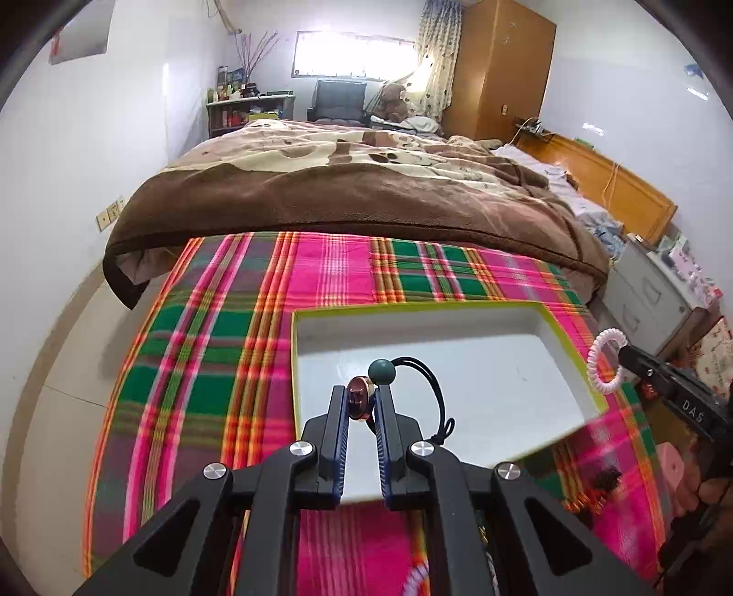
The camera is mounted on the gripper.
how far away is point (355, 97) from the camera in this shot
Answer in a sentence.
Seen from the camera, point (355, 97) lies at a depth of 77.8 inches.
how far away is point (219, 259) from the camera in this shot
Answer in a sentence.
Seen from the camera, point (219, 259) lies at a depth of 12.2 inches.
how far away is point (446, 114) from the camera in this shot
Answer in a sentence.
Seen from the camera, point (446, 114) lies at a depth of 82.6 inches.
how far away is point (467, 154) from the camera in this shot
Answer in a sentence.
Seen from the camera, point (467, 154) lies at a depth of 45.4 inches.
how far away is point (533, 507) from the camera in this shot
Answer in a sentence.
Seen from the camera, point (533, 507) lies at a depth of 1.9 inches.
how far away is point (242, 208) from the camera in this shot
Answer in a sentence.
Seen from the camera, point (242, 208) lies at a depth of 22.4 inches.
